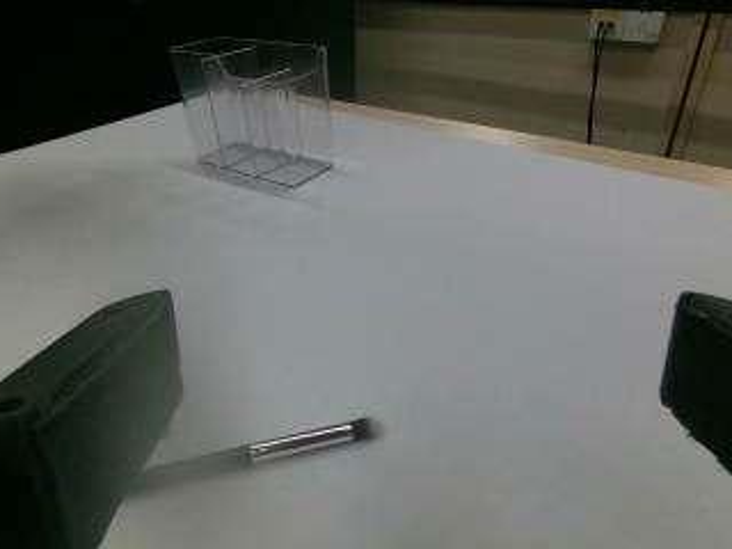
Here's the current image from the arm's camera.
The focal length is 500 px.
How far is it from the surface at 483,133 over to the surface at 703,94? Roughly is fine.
1.03 meters.
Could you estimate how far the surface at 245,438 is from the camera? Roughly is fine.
0.21 meters.
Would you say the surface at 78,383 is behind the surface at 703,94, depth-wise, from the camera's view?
No.
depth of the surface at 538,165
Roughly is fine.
0.42 meters.
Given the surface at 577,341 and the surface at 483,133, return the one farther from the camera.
The surface at 483,133.
